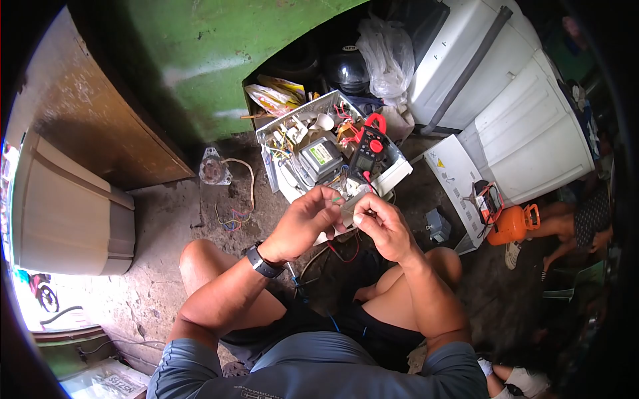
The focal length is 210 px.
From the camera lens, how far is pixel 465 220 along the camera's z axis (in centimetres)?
65.2

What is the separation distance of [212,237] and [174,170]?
0.34m

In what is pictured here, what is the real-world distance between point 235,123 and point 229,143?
153 mm

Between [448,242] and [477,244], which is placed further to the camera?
[448,242]

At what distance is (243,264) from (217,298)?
8.1cm

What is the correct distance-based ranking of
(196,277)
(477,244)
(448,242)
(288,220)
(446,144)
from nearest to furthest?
(288,220)
(196,277)
(477,244)
(446,144)
(448,242)

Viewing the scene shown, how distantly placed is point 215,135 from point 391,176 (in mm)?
711

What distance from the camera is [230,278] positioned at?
295 mm

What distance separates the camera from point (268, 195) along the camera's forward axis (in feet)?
2.82

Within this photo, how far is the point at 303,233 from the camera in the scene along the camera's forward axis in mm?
281

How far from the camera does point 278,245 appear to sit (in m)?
0.29

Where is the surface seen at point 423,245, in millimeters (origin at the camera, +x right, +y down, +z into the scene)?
(530, 237, 871)

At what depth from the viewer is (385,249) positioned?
0.28m

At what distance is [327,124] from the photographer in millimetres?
499

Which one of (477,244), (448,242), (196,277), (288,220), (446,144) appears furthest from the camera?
(448,242)

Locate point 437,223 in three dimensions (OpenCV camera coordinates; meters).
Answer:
(0.571, 0.124, 0.821)

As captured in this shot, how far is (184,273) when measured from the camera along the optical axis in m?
0.36

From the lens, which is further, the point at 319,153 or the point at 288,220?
the point at 319,153

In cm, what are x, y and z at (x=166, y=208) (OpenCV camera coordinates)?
(-71.9, 5.7, 81.0)

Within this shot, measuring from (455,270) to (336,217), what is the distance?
307mm

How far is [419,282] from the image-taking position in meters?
0.30

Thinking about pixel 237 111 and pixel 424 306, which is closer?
pixel 424 306

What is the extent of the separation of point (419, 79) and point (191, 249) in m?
0.95
